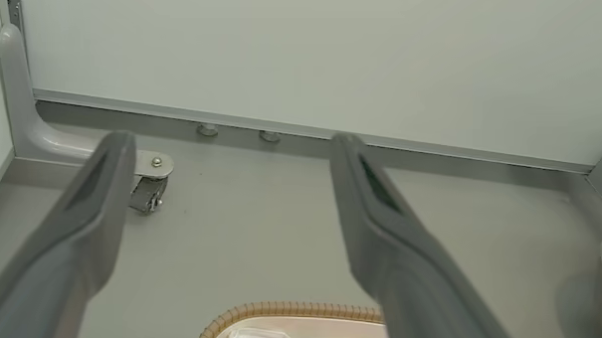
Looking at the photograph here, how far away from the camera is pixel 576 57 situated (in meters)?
0.741

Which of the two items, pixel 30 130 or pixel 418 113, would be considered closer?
pixel 30 130

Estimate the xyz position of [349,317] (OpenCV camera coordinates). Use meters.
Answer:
(0.043, 0.135, 0.470)

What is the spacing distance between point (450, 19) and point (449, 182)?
317mm

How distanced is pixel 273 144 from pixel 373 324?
0.435 meters

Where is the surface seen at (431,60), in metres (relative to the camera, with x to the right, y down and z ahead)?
(0.184, -0.157, 0.716)

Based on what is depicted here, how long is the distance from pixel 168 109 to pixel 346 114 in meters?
0.276

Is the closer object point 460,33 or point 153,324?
point 153,324

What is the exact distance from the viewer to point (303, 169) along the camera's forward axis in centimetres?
82.0

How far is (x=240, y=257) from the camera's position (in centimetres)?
65.9

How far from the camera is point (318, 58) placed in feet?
2.265

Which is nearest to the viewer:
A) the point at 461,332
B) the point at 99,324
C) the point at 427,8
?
the point at 461,332

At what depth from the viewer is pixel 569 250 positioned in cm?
84.5

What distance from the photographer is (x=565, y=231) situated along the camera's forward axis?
87.5 centimetres

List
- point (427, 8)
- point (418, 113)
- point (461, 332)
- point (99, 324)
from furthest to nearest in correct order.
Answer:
point (418, 113)
point (427, 8)
point (99, 324)
point (461, 332)

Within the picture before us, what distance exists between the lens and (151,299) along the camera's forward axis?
58.1 cm

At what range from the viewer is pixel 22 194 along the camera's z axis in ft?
2.065

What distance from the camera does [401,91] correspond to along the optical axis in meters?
0.750

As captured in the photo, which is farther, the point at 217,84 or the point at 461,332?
the point at 217,84

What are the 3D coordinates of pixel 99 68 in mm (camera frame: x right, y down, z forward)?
(-289, -146, 655)

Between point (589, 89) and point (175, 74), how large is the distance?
2.034ft

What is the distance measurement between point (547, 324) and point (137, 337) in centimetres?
53.8

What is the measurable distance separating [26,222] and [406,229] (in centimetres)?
64.2
